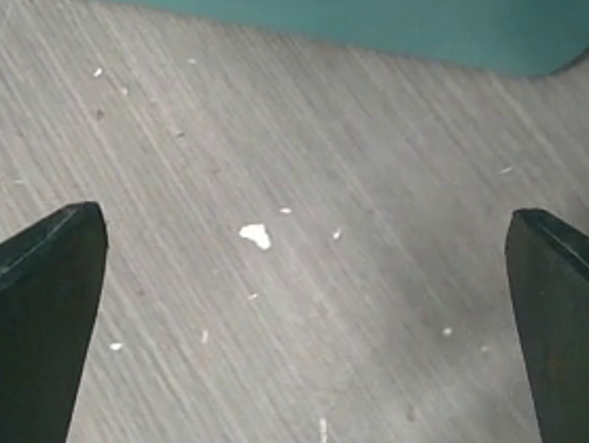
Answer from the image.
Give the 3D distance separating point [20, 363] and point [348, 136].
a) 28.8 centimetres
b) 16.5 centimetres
b
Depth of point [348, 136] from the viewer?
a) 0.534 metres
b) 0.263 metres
b
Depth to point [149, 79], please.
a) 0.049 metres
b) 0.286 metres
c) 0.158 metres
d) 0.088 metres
b
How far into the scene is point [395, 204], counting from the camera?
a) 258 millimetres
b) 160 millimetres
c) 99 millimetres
a
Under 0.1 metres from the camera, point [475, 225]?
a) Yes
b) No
b
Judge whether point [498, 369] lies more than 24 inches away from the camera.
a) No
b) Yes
a
